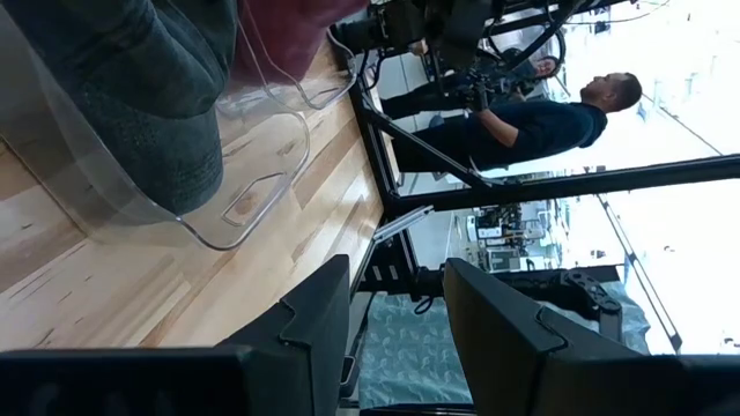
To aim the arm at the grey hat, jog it 13 cm left and 7 cm up.
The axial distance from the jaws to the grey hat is 11 cm.
